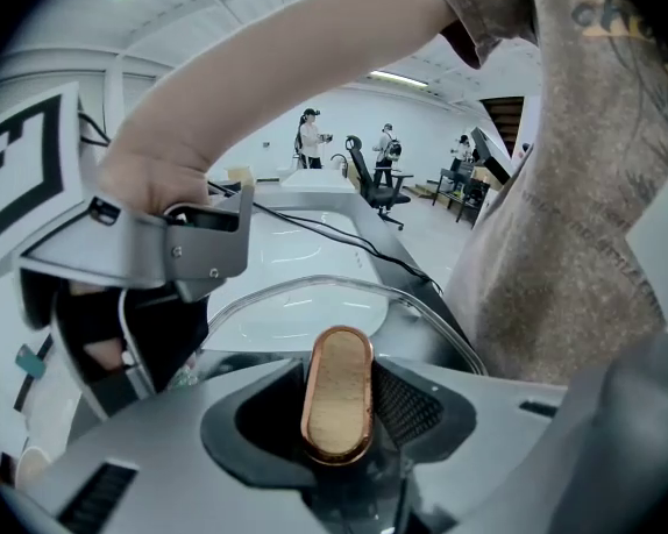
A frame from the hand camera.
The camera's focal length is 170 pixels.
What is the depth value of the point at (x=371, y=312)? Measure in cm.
20.5 cm

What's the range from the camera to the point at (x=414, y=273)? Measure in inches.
10.9 in

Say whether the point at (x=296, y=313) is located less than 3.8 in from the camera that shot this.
No

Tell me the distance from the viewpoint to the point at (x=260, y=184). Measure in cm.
425.8 cm

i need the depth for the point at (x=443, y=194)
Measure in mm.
3092 mm

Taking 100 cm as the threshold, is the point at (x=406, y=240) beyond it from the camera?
Yes

